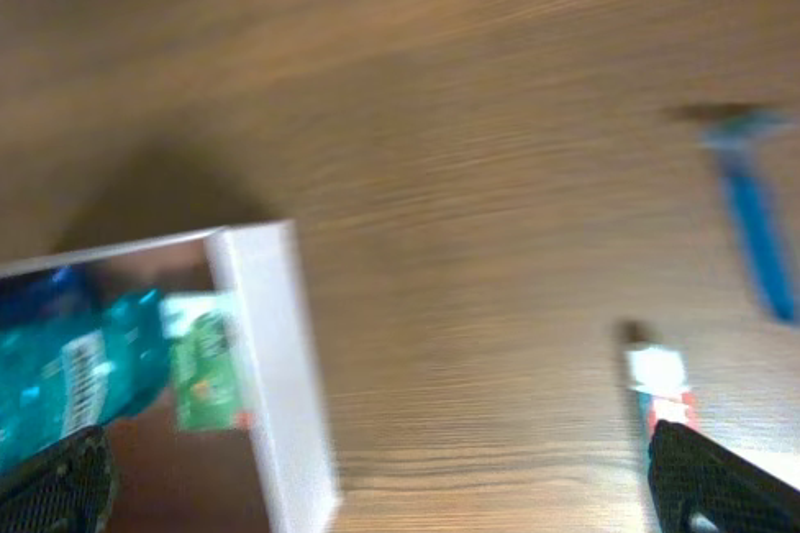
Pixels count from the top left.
Give the horizontal offset in the image from the fingertips to the green packet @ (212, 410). Report lengths in cm.

left: 10.0 centimeters

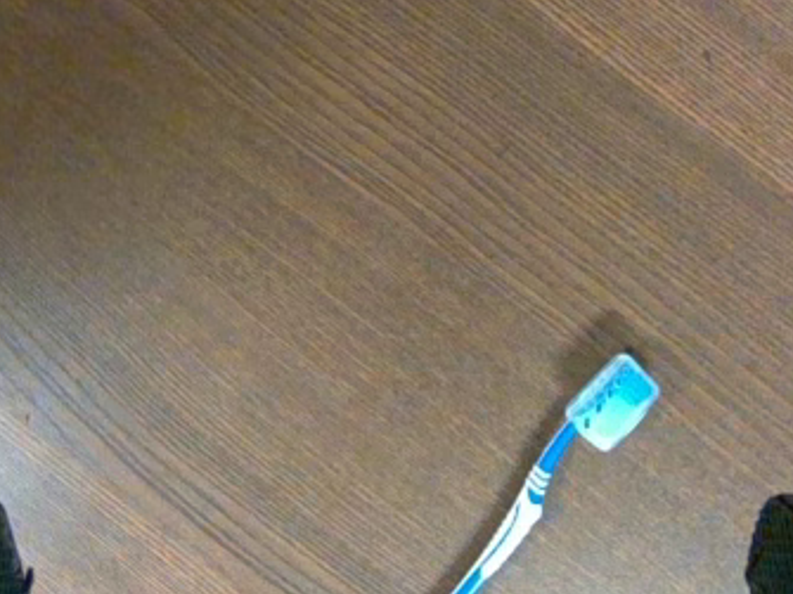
Give the horizontal offset in the image from the fingertips to the toothbrush. Report lengths in cm.

right: 8.9 centimeters

